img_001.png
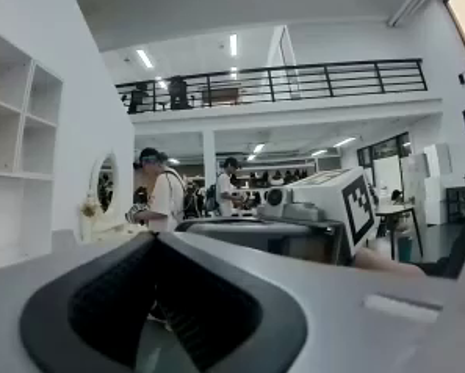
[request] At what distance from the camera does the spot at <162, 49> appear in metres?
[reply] 5.19 m
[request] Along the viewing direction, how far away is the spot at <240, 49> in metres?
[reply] 5.69 m
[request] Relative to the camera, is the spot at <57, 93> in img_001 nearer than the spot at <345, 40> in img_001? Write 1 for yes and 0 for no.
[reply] 1
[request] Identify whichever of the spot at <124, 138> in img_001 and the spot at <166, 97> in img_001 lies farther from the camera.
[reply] The spot at <166, 97> in img_001
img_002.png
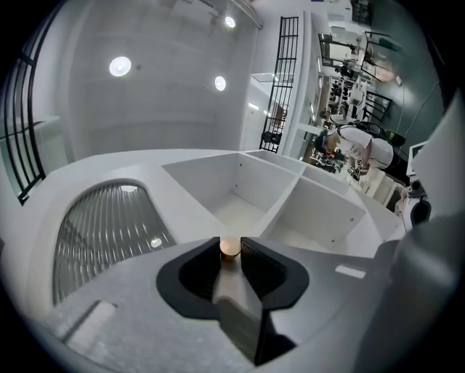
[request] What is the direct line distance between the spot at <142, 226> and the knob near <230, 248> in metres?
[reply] 0.11 m
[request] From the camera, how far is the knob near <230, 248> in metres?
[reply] 0.10 m
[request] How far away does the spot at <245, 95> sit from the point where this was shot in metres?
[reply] 4.45 m
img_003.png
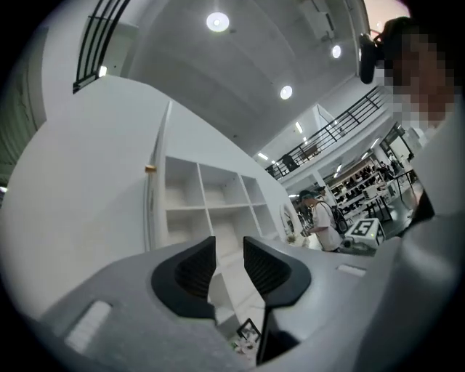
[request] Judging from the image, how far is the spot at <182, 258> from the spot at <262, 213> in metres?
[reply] 1.09 m
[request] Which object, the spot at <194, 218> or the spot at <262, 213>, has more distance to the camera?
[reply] The spot at <262, 213>
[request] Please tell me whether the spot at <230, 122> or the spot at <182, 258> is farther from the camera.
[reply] The spot at <230, 122>
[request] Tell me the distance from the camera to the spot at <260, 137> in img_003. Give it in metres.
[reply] 5.44 m
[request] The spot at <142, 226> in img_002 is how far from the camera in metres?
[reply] 0.11 m
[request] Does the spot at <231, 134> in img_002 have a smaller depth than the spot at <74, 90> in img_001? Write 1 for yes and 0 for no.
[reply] 0
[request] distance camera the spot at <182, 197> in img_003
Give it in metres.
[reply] 0.75 m
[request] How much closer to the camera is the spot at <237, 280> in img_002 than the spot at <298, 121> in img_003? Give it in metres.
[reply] 4.44 m
